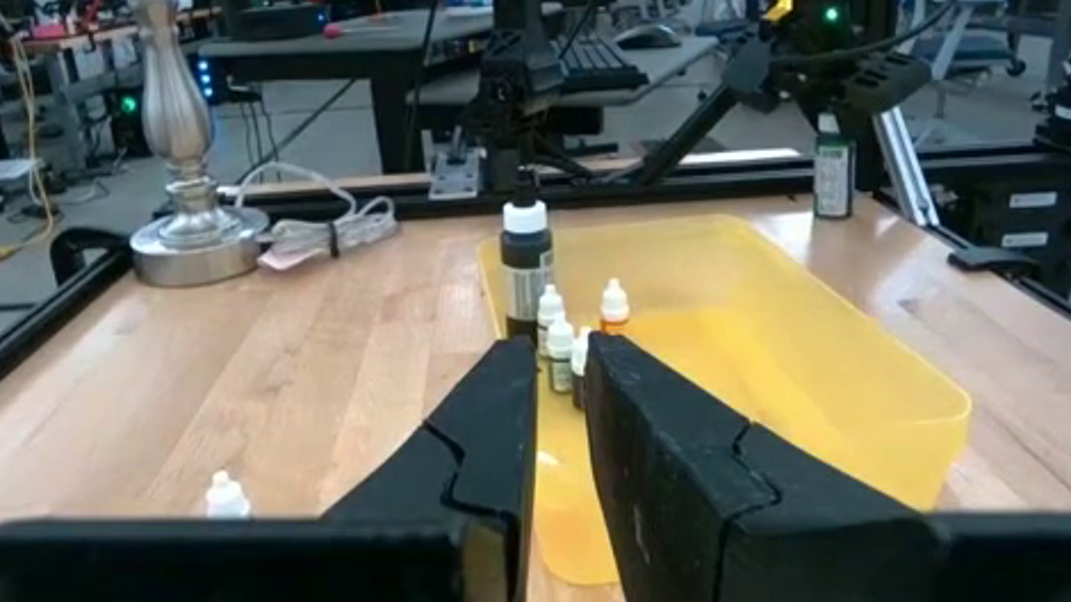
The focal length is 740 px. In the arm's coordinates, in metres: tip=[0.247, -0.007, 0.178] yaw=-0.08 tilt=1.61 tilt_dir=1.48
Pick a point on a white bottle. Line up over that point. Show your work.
White bottle: at (226, 500)
Where the gripper would land: below the image
Offset right in the image ≈ -0.137 m
Offset up in the image ≈ 0.180 m
Image right, in the arm's axes = (cos(yaw), sin(yaw)) = (cos(-0.08), sin(-0.08)) = (0.997, -0.080)
Image up, in the arm's axes = (-sin(yaw), cos(yaw)) = (0.080, 0.997)
Move = offset right × image right + offset up × image up = -0.137 × (0.997, -0.080) + 0.180 × (0.080, 0.997) = (-0.122, 0.190) m
Goal = tip + move = (0.247, -0.007) + (-0.122, 0.190) = (0.125, 0.183) m
Length of the move = √((-0.122)² + 0.190²) = 0.226 m
Lined up already (within 0.02 m)? 0.226 ≥ 0.02, so no
